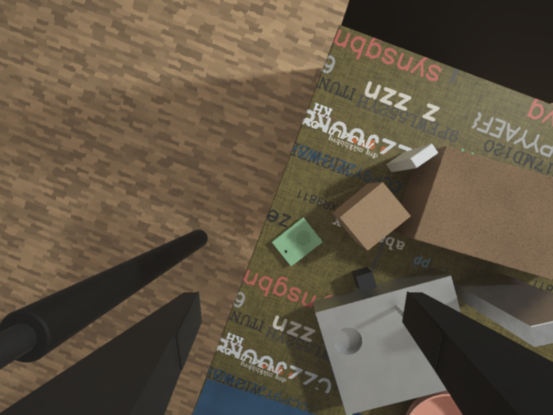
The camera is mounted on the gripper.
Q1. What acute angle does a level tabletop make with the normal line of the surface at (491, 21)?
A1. 0 degrees

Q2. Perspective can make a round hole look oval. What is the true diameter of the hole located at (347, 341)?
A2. 4.2 centimetres

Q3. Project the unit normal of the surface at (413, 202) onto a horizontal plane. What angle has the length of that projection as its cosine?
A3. 0 degrees

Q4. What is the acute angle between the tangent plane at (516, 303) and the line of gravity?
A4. 0 degrees

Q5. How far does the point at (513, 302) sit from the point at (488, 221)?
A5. 10.3 centimetres

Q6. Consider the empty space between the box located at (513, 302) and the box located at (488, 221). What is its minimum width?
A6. 1.5 centimetres

